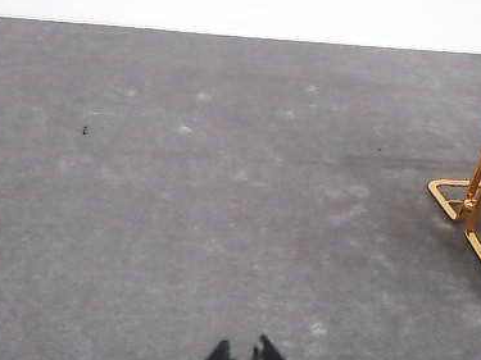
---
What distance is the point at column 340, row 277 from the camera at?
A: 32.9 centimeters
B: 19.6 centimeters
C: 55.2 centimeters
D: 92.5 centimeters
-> A
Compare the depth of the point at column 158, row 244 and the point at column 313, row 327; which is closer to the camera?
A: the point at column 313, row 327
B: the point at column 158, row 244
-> A
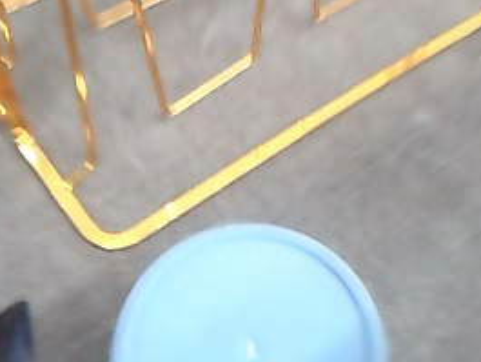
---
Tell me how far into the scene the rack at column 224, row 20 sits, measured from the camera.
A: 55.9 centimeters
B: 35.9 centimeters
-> B
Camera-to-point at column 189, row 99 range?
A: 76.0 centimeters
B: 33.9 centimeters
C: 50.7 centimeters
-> B
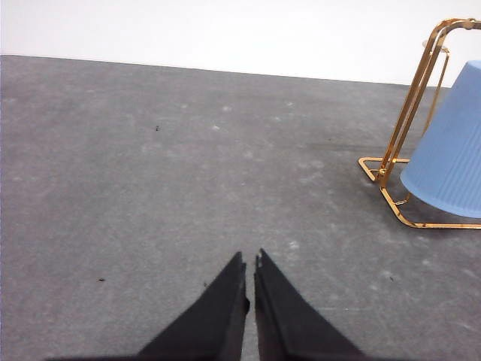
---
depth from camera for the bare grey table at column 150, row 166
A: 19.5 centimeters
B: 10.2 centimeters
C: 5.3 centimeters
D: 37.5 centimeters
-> D
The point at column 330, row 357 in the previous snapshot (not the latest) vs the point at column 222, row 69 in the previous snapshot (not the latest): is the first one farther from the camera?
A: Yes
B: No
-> B
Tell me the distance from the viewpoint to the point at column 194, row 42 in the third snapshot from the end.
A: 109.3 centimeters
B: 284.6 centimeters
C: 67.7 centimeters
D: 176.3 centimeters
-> C
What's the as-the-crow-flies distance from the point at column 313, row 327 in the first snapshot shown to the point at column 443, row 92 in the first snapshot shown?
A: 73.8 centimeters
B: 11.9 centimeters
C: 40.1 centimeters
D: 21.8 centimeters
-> C
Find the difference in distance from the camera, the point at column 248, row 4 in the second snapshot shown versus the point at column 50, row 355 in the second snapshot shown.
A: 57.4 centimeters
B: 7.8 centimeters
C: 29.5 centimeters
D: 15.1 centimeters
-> B
